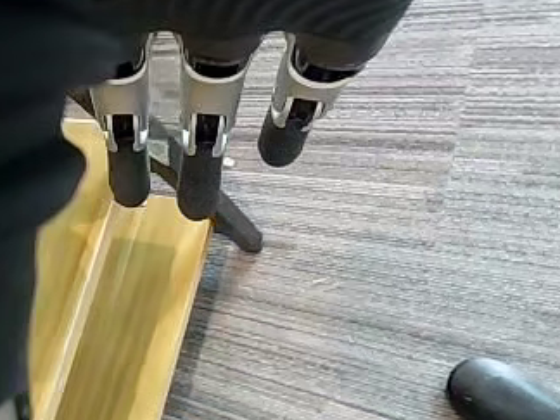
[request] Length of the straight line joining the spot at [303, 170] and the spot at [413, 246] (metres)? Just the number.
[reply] 0.151
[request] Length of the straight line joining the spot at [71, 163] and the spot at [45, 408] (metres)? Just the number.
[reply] 0.352
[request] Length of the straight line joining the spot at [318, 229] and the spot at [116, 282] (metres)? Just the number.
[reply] 0.238
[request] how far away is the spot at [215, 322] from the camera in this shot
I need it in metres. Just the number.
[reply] 0.615
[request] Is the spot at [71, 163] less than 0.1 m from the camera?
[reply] Yes
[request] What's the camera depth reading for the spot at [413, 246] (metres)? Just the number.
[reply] 0.590
